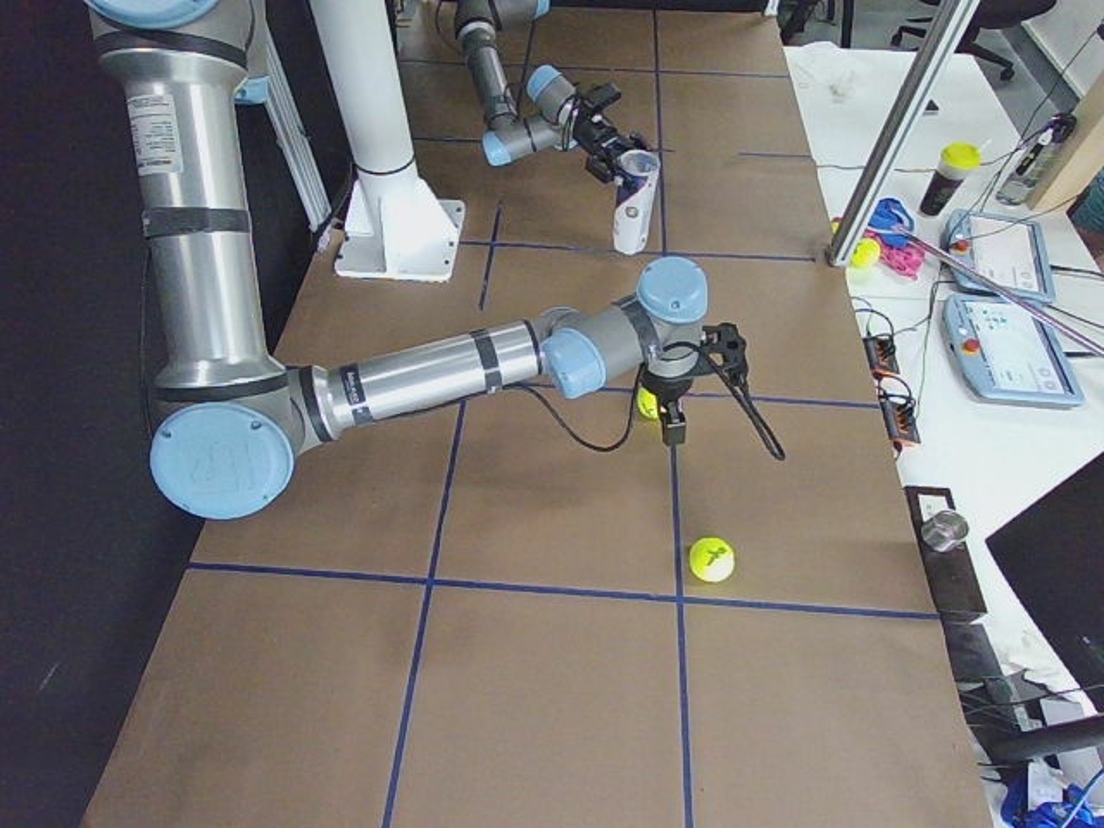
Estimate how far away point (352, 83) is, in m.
1.123
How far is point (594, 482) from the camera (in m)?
1.124
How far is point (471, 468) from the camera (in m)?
1.142
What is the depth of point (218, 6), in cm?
53.1
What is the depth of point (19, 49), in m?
0.716
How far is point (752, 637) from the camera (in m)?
0.973
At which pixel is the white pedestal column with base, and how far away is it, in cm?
(395, 228), 137.2 cm
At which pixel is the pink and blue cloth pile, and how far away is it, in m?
(892, 223), 1.649 m
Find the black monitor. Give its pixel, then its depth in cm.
(1054, 549), 87.8 cm
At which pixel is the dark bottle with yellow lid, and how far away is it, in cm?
(956, 159), 156.0 cm
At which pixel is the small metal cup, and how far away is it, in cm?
(942, 532), 107.4 cm
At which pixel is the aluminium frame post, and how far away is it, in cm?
(947, 28), 102.0 cm
